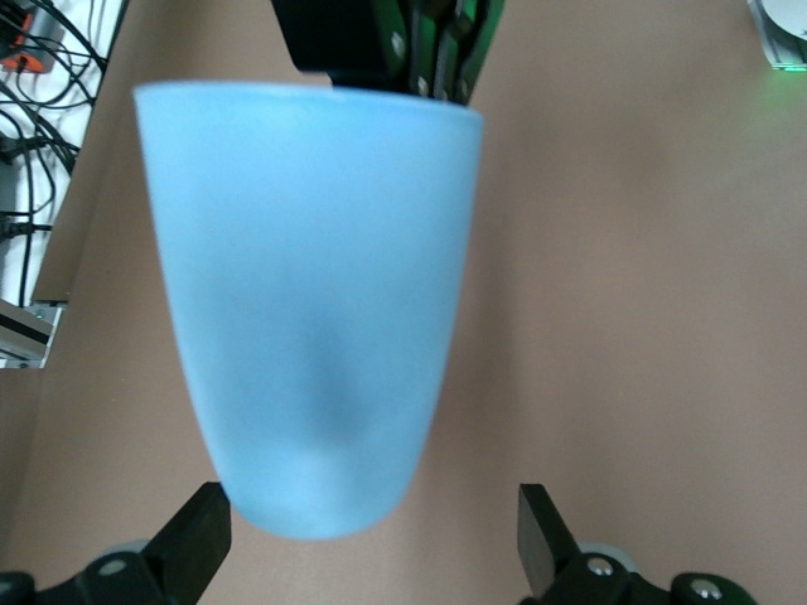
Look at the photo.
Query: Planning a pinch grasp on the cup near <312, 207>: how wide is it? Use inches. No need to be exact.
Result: ~3 inches
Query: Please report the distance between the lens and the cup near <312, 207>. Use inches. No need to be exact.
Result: ~5 inches
